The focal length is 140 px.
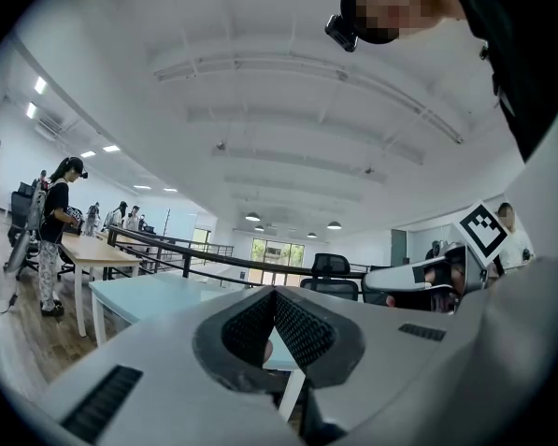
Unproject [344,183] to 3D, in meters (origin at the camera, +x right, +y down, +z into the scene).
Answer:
(2.343, -1.388, 4.678)

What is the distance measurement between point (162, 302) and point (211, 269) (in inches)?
216.47

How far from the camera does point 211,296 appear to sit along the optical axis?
768 millimetres

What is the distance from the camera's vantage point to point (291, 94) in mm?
1932

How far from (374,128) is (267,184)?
3.89 meters

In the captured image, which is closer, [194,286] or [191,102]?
[194,286]

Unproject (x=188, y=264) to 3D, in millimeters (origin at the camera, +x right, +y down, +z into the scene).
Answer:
(-1002, 467, 1369)

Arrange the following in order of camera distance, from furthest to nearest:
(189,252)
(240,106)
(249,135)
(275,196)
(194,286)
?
(275,196), (249,135), (240,106), (189,252), (194,286)

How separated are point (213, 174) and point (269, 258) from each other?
15.385 ft

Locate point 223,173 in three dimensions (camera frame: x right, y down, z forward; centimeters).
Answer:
(-213.3, -192.1, 503.5)

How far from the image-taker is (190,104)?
204.6 cm

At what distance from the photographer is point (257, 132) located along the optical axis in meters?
3.03

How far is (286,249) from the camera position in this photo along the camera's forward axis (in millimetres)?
7217

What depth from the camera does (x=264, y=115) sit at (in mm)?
2390

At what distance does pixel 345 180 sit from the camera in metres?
4.51

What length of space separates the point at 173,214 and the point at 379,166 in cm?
739.8

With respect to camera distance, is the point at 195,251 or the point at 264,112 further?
the point at 264,112

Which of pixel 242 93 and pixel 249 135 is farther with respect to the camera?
pixel 249 135

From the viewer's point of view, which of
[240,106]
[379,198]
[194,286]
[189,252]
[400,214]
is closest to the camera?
[194,286]

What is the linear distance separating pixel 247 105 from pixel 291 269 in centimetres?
297.3

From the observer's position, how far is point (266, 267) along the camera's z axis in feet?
4.66

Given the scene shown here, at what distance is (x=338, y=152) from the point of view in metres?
3.38

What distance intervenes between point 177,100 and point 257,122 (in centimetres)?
176.3
